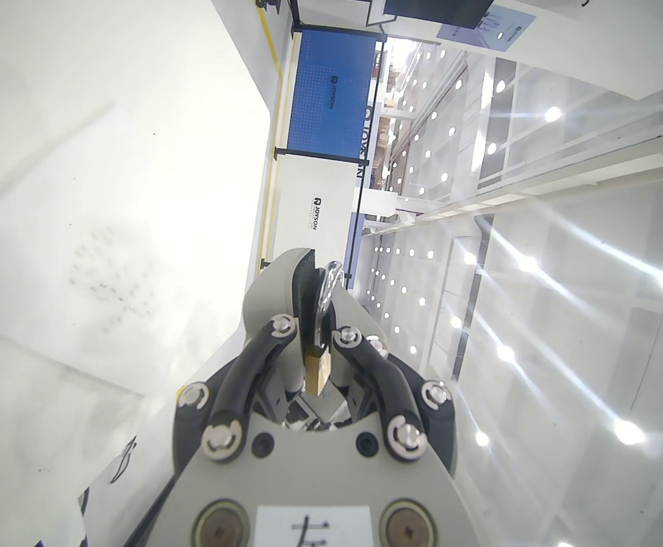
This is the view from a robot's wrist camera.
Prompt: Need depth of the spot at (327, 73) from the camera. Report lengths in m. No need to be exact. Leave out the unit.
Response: 2.8

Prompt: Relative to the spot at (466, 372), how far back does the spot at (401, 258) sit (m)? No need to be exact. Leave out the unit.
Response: 2.7

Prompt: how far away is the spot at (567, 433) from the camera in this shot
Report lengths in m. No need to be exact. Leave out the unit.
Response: 5.3

